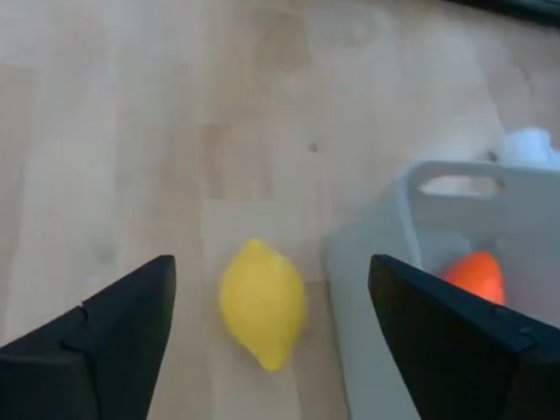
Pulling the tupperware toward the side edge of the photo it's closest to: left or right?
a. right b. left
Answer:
a
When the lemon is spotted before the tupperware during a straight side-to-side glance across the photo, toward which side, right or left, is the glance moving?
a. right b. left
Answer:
a
